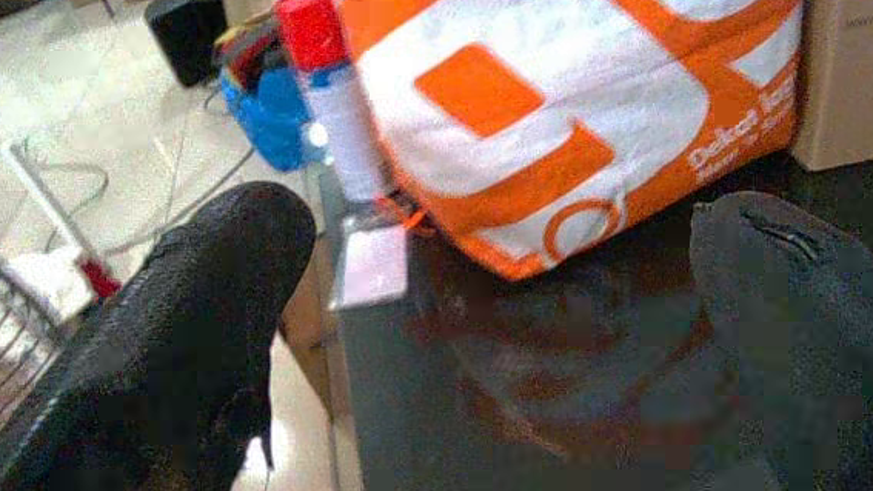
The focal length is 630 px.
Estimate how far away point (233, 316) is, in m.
0.076
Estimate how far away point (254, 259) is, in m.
0.082
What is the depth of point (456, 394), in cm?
39.4
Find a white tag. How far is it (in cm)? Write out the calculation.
Pixel: (376, 280)
Opposite edges: (345, 267), (405, 265)
Size in pixels = √((405 - 345)² + (267 - 265)²) = 60 px
Actual size ≈ 5.0 cm
Distance from the camera = focal length × actual size / size in pixels = 630 × 5.0 / 60 = 52.5 cm
